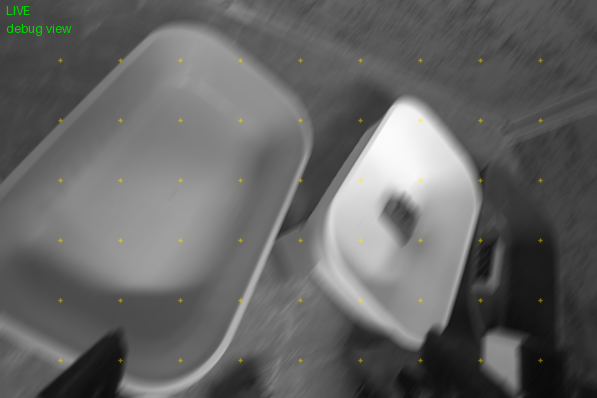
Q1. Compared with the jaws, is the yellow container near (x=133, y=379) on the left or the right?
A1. Horizontally, the yellow container near (x=133, y=379) is offset from the gripper to the left.

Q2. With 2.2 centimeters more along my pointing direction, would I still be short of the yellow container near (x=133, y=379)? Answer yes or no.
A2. Yes.

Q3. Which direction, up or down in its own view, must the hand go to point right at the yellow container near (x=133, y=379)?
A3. Judging by the wrist camera, the tool tip reaches alignment with the yellow container near (x=133, y=379) by moving down.

